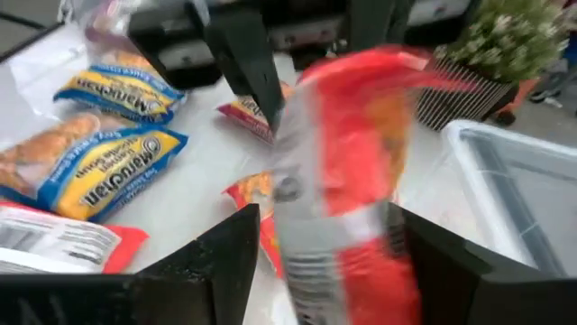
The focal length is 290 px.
**Which one is farther, camera-wise: pixel (261, 170) or pixel (234, 277)? Use a full sentence.**
Between pixel (261, 170) and pixel (234, 277), the one lying at greater depth is pixel (261, 170).

**For this photo, is pixel (417, 154) or pixel (413, 16) closer to the camera? Use a full sentence.**
Out of pixel (417, 154) and pixel (413, 16), closest to the camera is pixel (413, 16).

**Is it more than 100 mm from the camera to pixel (554, 153)?**
yes

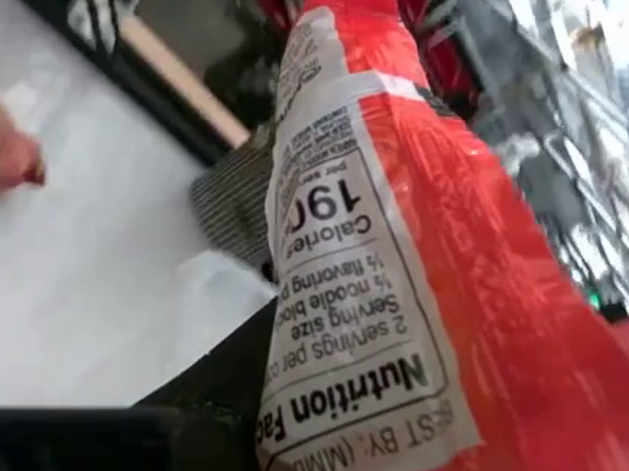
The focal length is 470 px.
**Which one is farther, camera-wise: pixel (233, 463) or pixel (32, 234)? Use a full sentence.**
Between pixel (233, 463) and pixel (32, 234), the one lying at greater depth is pixel (32, 234).

**For this photo, is pixel (508, 146) or pixel (297, 234) closer to the camera? Use a full sentence.**
Out of pixel (508, 146) and pixel (297, 234), closest to the camera is pixel (297, 234).

**Is it more than 30 mm from the camera to pixel (310, 338)?**
yes

